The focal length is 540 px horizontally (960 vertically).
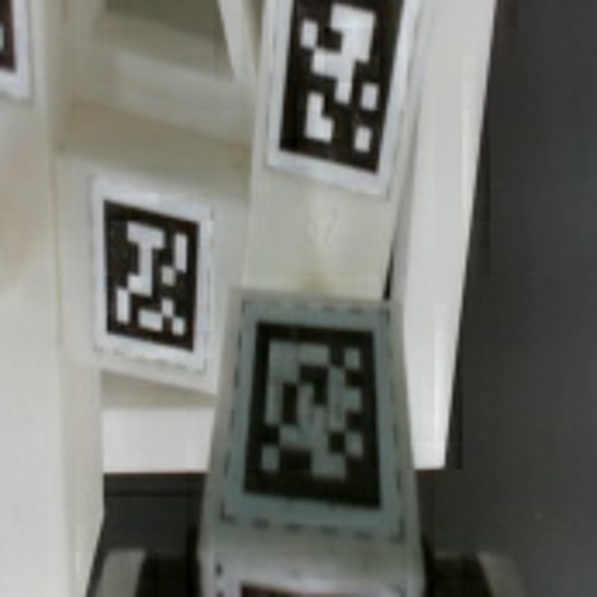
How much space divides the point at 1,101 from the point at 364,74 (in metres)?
0.07

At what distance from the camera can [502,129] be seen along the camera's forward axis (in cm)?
21.0

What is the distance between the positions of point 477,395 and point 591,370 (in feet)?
0.16

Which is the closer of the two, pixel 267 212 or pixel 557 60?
pixel 267 212

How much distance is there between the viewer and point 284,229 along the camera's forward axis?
112mm

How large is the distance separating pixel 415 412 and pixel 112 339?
13.3 cm

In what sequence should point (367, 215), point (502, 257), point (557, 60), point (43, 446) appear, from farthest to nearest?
point (502, 257) > point (557, 60) > point (43, 446) > point (367, 215)

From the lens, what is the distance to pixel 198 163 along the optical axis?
0.11 m

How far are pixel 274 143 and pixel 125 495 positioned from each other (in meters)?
0.20

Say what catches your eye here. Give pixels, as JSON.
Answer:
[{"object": "block", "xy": [315, 436]}]

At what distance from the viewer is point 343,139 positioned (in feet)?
0.34

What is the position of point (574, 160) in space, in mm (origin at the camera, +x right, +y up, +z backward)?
(105, 30, -214)

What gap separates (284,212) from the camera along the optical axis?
0.11 meters

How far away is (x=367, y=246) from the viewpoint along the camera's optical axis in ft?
0.37

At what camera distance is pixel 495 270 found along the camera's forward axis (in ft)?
0.76

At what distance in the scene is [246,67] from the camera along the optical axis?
0.11 meters

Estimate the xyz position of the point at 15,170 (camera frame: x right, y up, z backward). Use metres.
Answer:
(-0.058, 0.015, -0.110)

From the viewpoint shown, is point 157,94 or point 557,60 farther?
point 557,60
